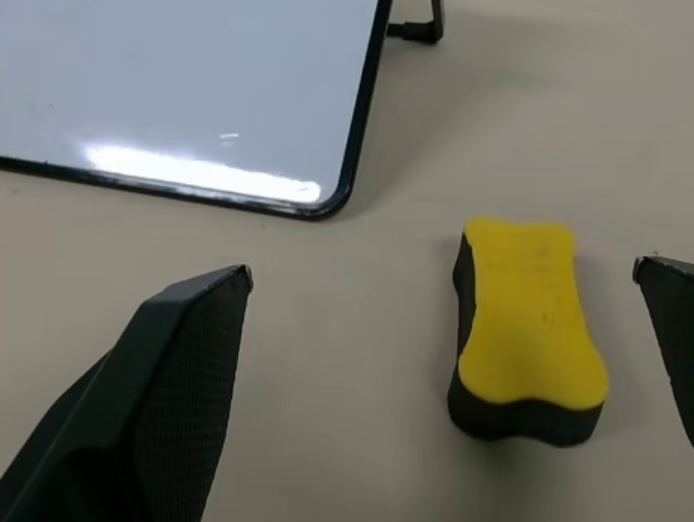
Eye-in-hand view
[INFO] depth at the spot at pixel (201, 231): 234 mm
[INFO] depth at the spot at pixel (204, 81): 247 mm
[INFO] depth at the spot at pixel (111, 425): 63 mm
[INFO] depth at the spot at pixel (326, 354): 193 mm
[INFO] depth at the spot at pixel (233, 122): 243 mm
[INFO] depth at the spot at pixel (170, 207): 242 mm
[INFO] dist the spot at pixel (111, 425) to the spot at pixel (233, 122): 195 mm
[INFO] range to the spot at pixel (549, 384): 153 mm
